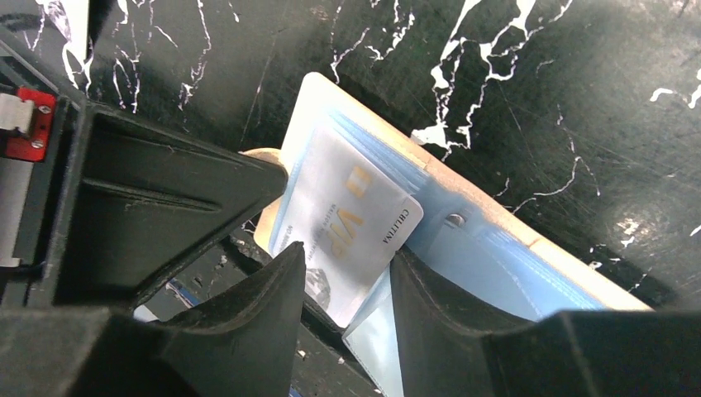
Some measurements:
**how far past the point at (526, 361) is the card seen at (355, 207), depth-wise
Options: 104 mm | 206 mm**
104 mm

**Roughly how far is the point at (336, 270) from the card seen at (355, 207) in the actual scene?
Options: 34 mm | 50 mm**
34 mm

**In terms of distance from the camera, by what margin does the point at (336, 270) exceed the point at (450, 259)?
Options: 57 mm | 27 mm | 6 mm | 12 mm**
27 mm

